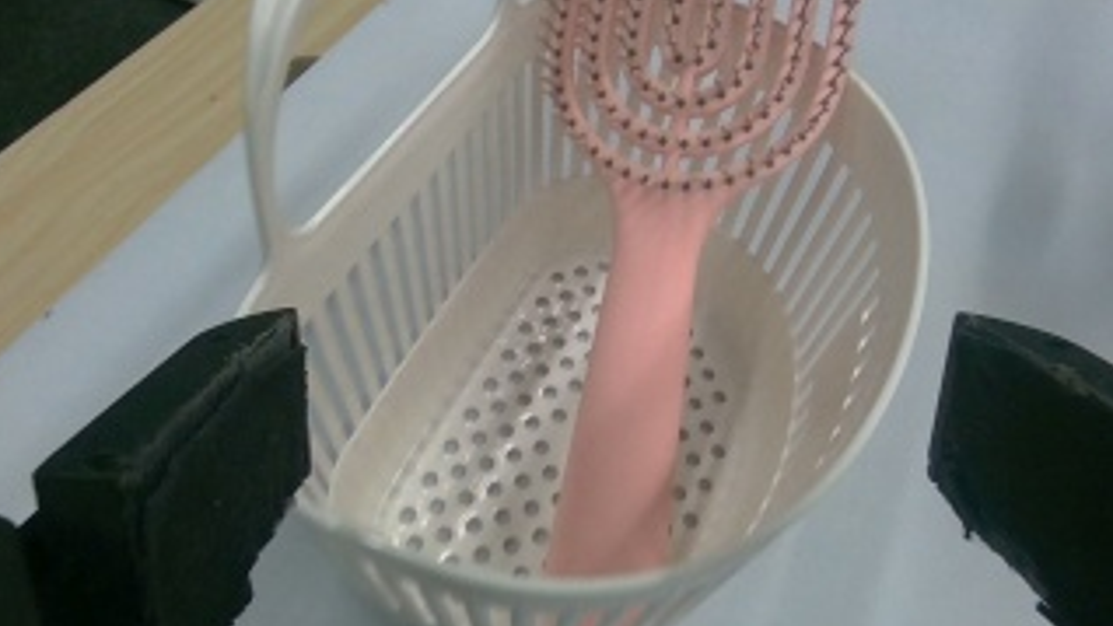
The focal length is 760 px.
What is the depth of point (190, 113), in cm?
33.6
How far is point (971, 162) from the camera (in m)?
0.318
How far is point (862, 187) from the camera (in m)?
0.178
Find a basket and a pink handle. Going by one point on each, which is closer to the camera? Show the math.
Basket: pixel (435, 274), depth ≈ 20.4 cm
Pink handle: pixel (610, 522), depth ≈ 17.6 cm
Depths: 17.6 < 20.4
Answer: pink handle
